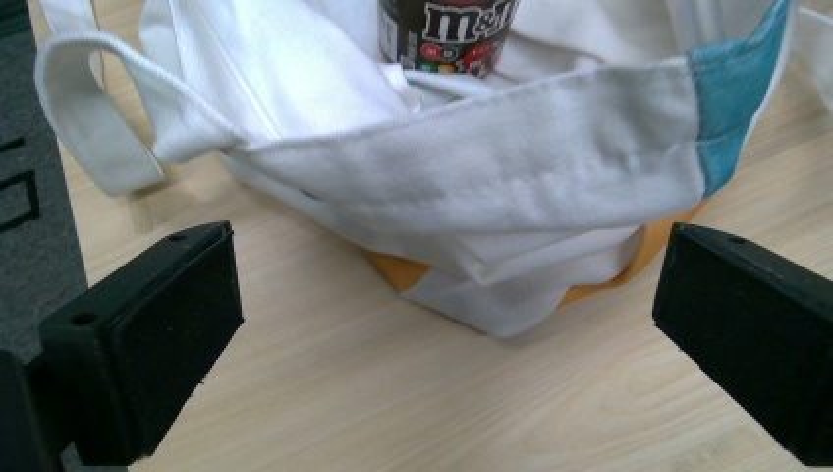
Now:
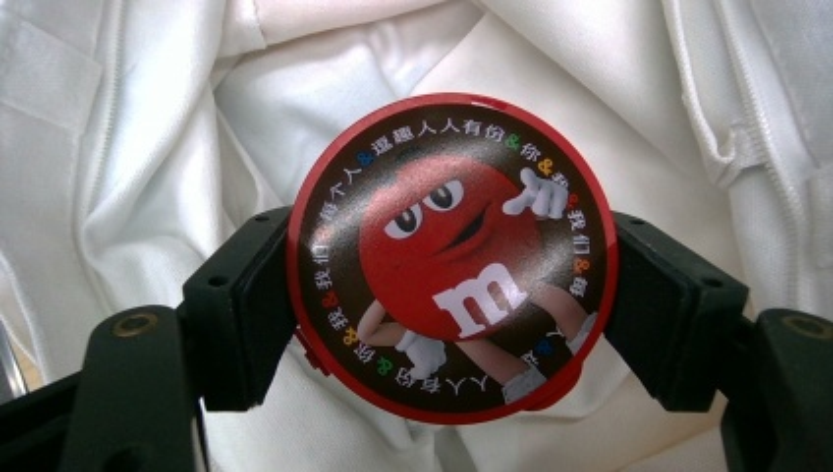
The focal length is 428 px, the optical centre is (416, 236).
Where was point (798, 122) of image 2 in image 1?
out of view
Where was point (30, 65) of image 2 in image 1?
out of view
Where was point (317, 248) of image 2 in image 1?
out of view
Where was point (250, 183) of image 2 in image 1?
out of view
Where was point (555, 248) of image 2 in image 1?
out of view
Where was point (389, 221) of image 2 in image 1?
out of view
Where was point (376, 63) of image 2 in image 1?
out of view
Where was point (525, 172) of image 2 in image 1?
out of view
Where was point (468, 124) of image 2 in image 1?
out of view
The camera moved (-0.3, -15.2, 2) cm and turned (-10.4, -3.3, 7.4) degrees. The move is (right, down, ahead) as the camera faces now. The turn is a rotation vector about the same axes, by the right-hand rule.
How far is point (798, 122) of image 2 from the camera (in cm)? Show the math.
Same point in image 1: out of view, so can't triangulate
Depth ≈ 10.6 cm
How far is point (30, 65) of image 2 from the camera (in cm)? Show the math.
Same point in image 1: out of view, so can't triangulate
Depth ≈ 12.1 cm
